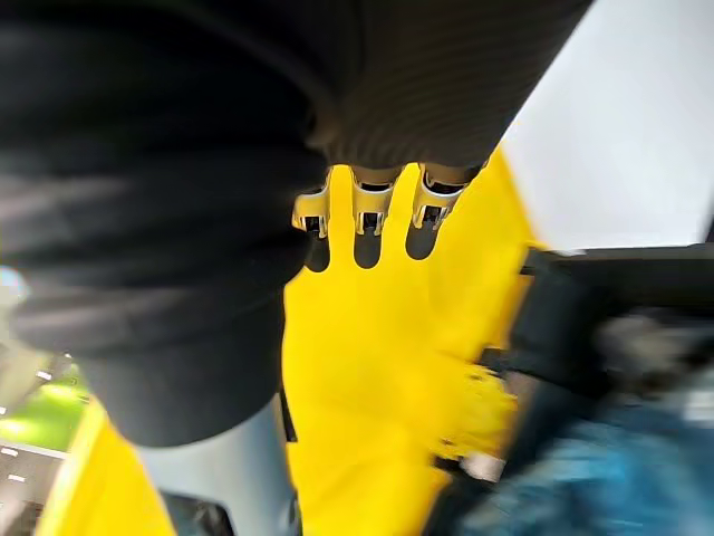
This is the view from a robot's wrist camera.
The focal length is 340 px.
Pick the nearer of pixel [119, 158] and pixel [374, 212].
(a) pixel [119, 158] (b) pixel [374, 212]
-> a
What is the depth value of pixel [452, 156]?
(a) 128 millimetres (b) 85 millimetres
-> b
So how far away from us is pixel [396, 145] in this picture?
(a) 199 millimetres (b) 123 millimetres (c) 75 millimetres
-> c
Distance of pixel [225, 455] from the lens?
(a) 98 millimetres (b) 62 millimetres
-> b
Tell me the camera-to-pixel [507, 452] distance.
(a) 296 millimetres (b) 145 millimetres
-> a
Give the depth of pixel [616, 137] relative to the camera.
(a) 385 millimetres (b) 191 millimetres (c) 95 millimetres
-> a
